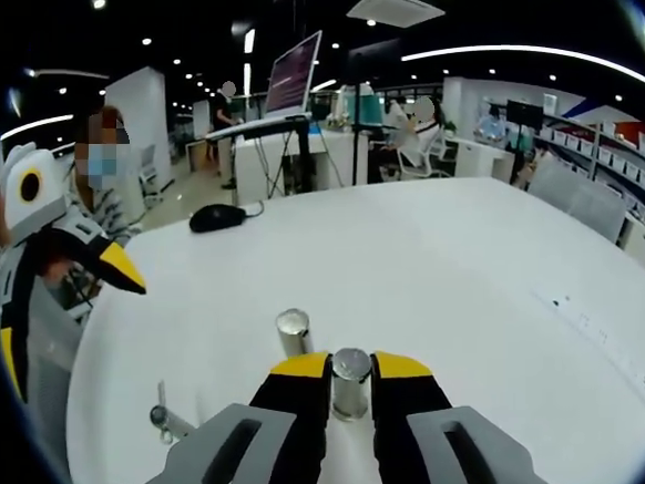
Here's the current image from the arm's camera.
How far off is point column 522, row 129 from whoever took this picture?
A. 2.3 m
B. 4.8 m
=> A. 2.3 m
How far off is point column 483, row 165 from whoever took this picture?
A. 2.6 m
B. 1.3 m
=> A. 2.6 m
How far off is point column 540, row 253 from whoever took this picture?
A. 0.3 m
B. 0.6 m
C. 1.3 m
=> A. 0.3 m
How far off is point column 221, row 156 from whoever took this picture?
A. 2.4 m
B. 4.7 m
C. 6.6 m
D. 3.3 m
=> D. 3.3 m
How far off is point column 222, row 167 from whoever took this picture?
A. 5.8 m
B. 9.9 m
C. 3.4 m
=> C. 3.4 m
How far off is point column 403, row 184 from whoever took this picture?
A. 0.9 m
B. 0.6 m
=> B. 0.6 m
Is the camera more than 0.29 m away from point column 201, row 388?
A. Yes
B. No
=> B. No
